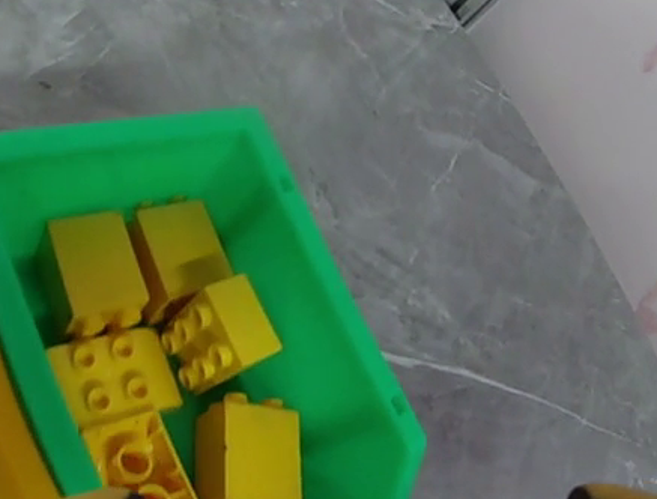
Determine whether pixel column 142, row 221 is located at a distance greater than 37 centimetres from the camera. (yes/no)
No
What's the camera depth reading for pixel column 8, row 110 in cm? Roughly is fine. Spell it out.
Twenty-six centimetres
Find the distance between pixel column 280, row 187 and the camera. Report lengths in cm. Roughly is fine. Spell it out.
Twenty-three centimetres
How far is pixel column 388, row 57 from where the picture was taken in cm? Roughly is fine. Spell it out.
Forty-four centimetres
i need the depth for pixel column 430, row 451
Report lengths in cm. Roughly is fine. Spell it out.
Thirty-one centimetres
